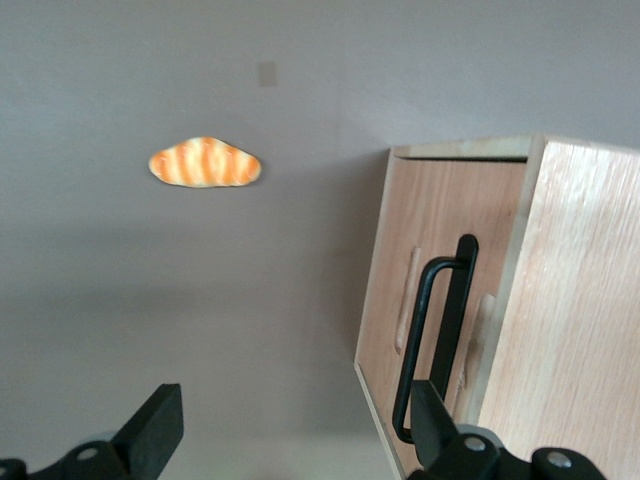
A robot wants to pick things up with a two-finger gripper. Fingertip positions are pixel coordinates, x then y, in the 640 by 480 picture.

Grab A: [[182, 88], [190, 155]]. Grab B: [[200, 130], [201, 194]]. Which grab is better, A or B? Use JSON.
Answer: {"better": "B", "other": "finger_hits_object"}

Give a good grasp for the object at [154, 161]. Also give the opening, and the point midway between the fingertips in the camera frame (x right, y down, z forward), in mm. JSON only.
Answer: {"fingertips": [[204, 130], [210, 194]], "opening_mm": 81, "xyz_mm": [-152, -109, 508]}

